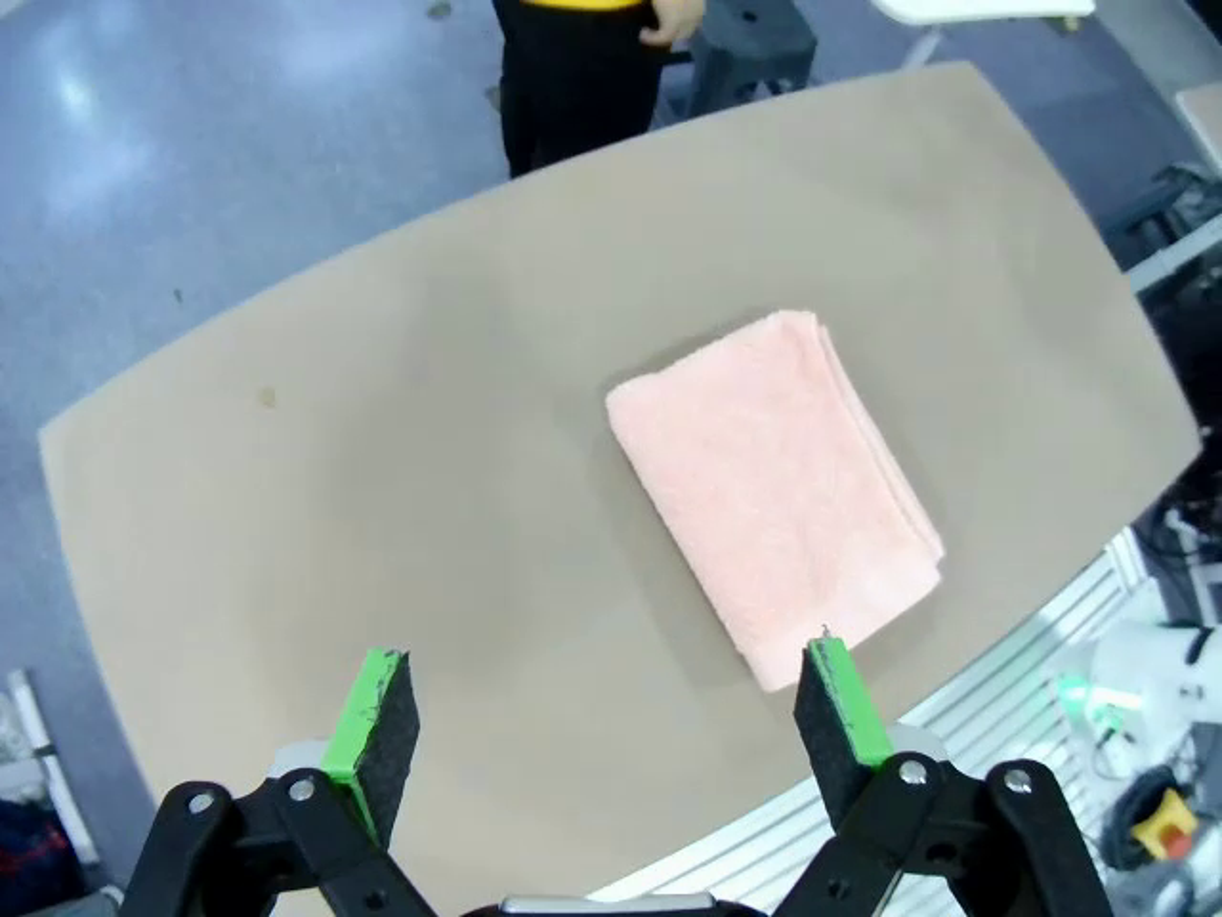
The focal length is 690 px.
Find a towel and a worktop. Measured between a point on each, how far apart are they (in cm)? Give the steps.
Towel: pixel (774, 497), depth ≈ 51.8 cm
Worktop: pixel (346, 518), depth ≈ 54.1 cm
Offset in the image plane ≈ 34.2 cm
Depth offset = 54.1 − 51.8 = 2.3 cm
Total distance = √(offset in the image plane² + depth offset²) = √(34.2² + 2.3²) = 34.3 cm
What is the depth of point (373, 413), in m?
0.561
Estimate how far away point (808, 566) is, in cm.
50.5
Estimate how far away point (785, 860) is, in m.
0.653
